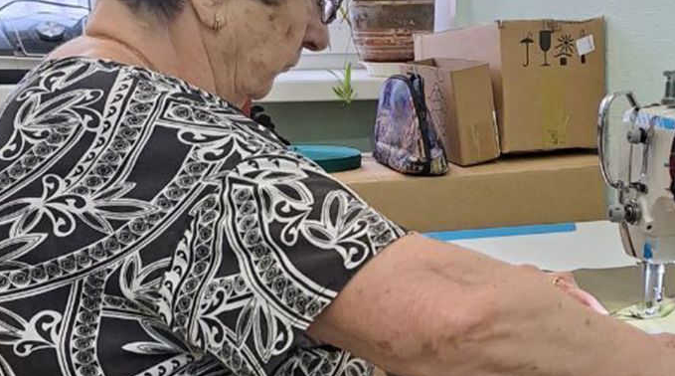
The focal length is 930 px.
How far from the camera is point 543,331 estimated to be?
878 mm

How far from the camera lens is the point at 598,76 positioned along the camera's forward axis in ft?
6.43

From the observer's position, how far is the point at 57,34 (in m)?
2.57

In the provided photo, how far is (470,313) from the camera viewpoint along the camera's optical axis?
0.82 metres

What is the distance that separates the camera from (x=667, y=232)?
114cm

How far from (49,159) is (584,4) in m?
1.45

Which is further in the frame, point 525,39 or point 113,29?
point 525,39

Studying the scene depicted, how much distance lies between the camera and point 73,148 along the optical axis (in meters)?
0.88

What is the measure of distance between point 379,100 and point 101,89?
135cm

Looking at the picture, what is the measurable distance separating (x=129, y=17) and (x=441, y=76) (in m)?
1.03

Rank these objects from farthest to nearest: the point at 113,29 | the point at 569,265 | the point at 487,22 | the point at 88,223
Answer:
1. the point at 487,22
2. the point at 569,265
3. the point at 113,29
4. the point at 88,223

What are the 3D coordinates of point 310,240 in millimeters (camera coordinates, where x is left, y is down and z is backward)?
(22, 44, -807)

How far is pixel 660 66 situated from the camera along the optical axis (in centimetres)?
175

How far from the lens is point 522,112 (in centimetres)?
197

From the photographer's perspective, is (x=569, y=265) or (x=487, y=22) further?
(x=487, y=22)

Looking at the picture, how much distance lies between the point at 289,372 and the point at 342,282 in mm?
208

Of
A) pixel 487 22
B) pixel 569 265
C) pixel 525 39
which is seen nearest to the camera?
pixel 569 265

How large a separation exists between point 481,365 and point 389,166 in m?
1.23

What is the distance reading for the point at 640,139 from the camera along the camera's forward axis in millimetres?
1140

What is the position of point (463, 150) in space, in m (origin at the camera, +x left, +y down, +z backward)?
(-0.27, -0.08, -1.96)

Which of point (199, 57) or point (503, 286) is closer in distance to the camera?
point (503, 286)

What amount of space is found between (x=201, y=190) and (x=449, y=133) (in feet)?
4.01

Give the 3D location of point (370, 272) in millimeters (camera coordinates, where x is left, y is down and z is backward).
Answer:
(-29, 72, -807)
